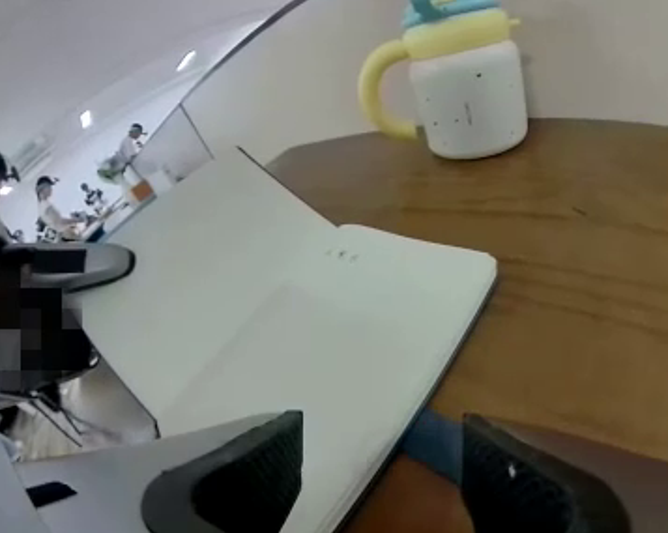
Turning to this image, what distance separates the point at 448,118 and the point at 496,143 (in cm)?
5.6

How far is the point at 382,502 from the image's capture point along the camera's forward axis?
0.323ft

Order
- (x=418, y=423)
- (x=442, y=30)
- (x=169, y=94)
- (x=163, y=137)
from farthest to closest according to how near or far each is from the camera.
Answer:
(x=169, y=94) → (x=163, y=137) → (x=442, y=30) → (x=418, y=423)

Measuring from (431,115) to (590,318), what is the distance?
243 mm

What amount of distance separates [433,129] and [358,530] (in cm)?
33.2

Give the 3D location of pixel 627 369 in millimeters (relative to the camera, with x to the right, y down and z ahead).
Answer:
(127, 45, 79)

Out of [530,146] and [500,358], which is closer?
[500,358]

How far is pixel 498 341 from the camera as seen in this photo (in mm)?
123

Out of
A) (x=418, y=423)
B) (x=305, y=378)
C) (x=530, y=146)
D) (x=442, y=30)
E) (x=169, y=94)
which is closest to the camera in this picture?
(x=418, y=423)

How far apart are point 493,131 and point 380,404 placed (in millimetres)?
266

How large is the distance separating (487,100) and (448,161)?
0.080 m

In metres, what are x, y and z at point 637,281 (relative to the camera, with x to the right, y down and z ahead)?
(0.162, 0.007, 0.101)

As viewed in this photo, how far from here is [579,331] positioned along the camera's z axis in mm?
104

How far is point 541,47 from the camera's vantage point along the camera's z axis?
0.745 ft

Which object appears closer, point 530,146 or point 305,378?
point 305,378

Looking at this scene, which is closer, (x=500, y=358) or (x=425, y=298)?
(x=500, y=358)

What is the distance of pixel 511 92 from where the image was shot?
0.215 meters

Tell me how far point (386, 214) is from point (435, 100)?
0.127m

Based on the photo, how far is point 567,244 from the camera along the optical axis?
0.467 feet

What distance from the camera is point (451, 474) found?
0.094 meters

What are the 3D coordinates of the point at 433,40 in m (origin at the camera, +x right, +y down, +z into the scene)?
(0.082, -0.207, 0.207)

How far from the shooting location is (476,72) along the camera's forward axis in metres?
0.204

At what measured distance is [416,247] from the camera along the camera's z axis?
18.0 centimetres
